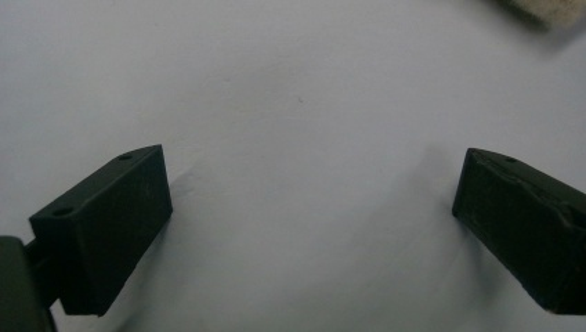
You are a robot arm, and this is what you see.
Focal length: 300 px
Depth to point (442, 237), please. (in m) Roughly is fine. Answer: Roughly 0.10 meters.
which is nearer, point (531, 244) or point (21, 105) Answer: Point (531, 244), it seems.
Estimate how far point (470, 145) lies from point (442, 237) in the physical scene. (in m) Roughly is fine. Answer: Close to 0.04 meters.
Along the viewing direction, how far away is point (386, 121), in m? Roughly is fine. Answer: It's 0.11 meters away.
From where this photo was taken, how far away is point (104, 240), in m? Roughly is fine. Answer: The depth is 0.06 meters.
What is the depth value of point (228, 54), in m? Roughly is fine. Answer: 0.12 meters from the camera.
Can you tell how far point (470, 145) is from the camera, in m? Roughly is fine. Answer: Its depth is about 0.11 meters.
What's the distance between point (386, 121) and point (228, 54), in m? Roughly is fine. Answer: About 0.07 meters, straight-line.
